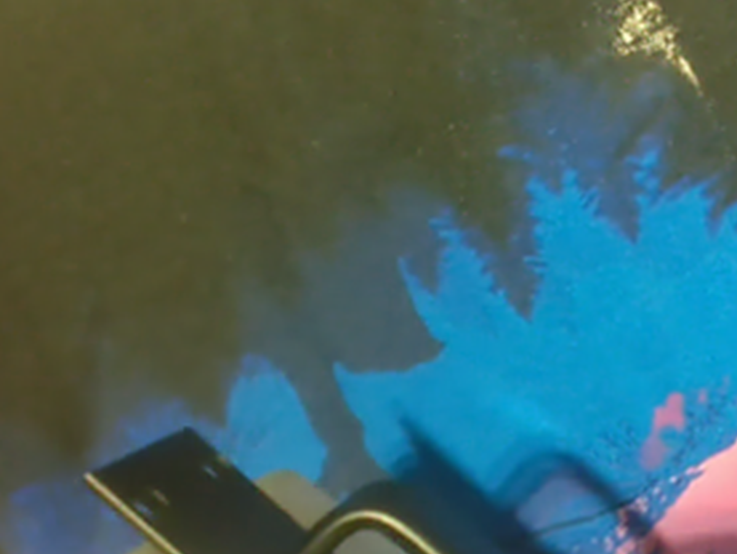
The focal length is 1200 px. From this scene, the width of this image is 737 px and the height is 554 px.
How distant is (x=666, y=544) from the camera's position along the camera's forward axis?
1.159ft

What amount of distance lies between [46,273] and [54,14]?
0.263ft

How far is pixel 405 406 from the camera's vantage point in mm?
376

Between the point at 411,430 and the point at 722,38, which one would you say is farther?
the point at 411,430

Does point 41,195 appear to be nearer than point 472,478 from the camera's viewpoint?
No

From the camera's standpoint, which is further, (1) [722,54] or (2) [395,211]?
(2) [395,211]

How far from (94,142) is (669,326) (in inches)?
7.42

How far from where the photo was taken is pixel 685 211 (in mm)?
344

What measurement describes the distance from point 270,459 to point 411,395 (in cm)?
5.2

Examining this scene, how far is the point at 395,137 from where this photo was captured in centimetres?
37.0

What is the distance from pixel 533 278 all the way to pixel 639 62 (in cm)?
7.0

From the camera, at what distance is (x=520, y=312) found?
0.362 m

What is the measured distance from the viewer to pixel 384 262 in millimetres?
374

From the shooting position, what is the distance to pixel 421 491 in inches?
14.81

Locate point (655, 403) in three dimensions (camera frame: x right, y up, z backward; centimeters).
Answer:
(8.5, -3.8, -35.1)

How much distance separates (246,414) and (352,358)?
0.040 metres

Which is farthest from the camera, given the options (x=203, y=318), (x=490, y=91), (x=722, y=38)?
(x=203, y=318)

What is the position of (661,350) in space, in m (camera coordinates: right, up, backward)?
(0.086, -0.021, -0.349)

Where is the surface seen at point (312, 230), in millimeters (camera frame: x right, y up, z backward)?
(-17, 14, -380)

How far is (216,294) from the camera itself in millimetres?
392

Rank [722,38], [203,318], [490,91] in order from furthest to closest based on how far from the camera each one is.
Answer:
[203,318] → [490,91] → [722,38]

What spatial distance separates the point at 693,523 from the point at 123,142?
212 millimetres

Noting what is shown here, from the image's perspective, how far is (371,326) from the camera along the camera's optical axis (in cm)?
37.7
